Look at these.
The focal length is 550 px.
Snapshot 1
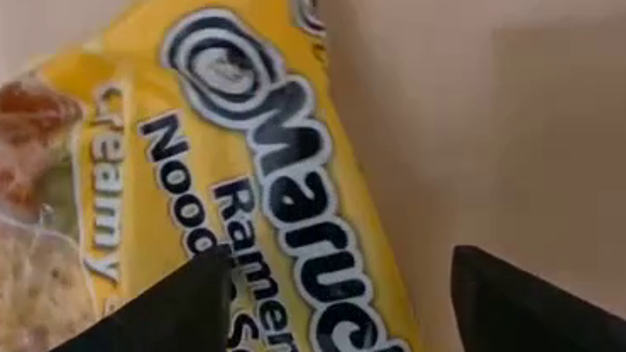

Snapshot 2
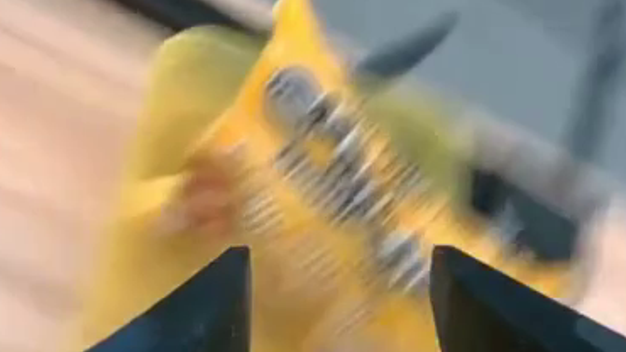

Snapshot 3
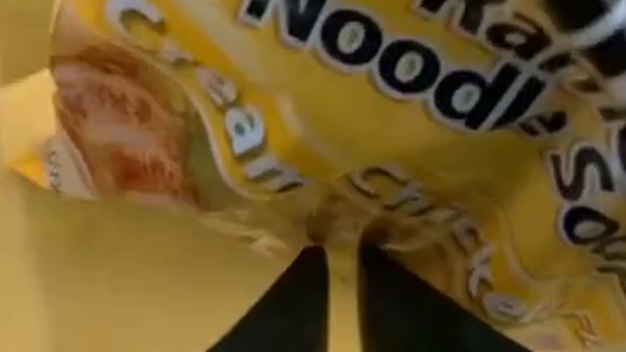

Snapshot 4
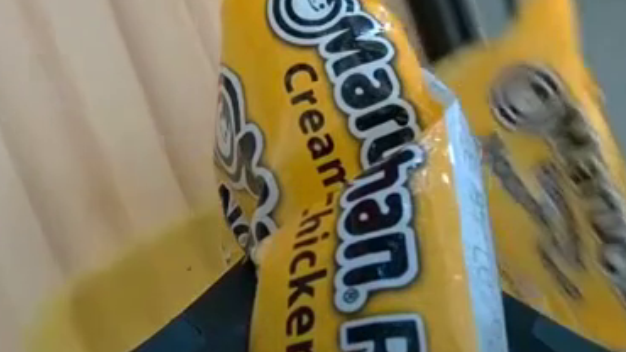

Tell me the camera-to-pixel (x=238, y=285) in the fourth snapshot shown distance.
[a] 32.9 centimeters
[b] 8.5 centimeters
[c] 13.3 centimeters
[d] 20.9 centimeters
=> b
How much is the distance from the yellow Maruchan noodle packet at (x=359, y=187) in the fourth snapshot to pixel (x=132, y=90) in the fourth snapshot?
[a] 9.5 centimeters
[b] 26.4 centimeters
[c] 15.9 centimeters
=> c
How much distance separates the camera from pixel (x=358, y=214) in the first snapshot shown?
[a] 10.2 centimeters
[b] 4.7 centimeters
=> a
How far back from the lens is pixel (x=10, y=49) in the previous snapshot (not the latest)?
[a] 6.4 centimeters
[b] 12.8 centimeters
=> b
